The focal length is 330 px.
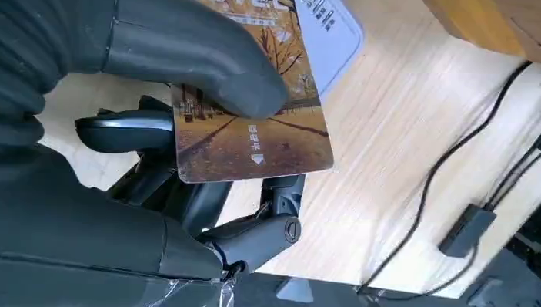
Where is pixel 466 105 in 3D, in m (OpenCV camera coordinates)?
(0.174, -0.043, 0.293)

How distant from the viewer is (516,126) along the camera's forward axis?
0.351 m

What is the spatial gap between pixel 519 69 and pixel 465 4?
0.161 m

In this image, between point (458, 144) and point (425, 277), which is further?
point (425, 277)

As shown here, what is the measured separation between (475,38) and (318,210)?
164mm

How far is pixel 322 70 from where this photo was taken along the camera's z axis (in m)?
0.186

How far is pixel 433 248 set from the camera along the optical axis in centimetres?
39.7

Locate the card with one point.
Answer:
[255, 142]

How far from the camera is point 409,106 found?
0.852 feet

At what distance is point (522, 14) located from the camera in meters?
0.160

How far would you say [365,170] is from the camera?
272mm

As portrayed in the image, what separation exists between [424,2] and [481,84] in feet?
0.375

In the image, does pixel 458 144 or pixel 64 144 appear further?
pixel 458 144

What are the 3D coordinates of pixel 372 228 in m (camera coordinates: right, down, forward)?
(0.097, 0.072, 0.318)

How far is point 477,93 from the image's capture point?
0.959 feet

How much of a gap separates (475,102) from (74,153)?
31.7cm

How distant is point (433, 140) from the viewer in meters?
0.296

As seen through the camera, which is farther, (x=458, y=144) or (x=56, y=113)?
(x=458, y=144)
